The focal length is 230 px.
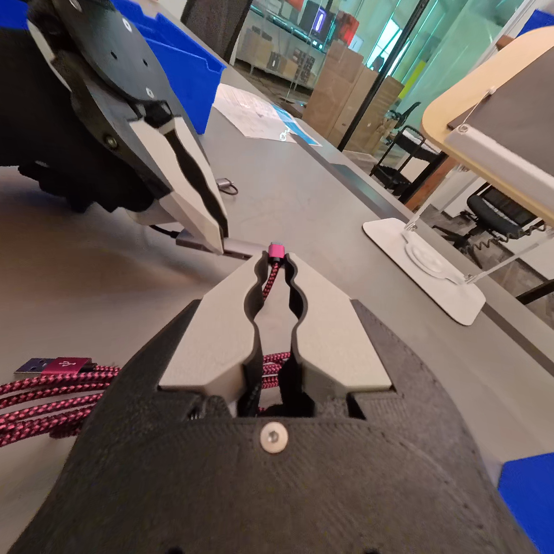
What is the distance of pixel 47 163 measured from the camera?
147mm

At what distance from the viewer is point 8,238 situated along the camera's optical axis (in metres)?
0.170

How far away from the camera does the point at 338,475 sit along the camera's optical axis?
0.145 ft

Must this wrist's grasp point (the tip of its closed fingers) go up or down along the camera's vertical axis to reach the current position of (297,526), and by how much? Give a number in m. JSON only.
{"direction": "down", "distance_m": 0.056}

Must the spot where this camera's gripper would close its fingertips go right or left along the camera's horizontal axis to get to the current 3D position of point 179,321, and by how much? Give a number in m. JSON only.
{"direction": "left", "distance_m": 0.035}

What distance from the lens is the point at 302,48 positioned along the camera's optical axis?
452.3 cm

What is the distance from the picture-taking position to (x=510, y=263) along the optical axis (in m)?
3.214

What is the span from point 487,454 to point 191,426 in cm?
29.7

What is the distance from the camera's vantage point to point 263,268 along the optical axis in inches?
4.78

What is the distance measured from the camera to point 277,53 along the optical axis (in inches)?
171.89

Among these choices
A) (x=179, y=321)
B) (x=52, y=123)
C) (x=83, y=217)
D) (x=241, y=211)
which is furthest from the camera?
(x=241, y=211)

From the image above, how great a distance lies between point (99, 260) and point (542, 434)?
0.480 metres

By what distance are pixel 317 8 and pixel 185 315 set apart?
638.0 centimetres

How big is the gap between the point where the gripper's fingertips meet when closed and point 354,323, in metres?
0.081

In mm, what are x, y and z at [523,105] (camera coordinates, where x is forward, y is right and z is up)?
(309, 327, 228)

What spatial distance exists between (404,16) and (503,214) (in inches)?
173.32

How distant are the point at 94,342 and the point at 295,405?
0.140 meters

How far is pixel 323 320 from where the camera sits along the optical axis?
0.084m

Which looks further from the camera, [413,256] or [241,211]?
[413,256]

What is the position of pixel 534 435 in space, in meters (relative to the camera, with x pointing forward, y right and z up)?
(0.252, 0.279, -0.172)

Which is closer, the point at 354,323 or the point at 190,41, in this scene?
the point at 354,323

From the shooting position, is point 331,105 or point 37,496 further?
point 331,105

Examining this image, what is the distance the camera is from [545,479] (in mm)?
170

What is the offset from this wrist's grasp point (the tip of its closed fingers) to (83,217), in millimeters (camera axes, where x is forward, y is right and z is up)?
(54, -172, 38)

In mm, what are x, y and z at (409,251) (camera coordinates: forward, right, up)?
(410, 234, 45)

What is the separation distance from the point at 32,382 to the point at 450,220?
4327 millimetres

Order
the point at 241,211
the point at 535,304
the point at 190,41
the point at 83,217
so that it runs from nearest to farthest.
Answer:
the point at 83,217 < the point at 241,211 < the point at 190,41 < the point at 535,304
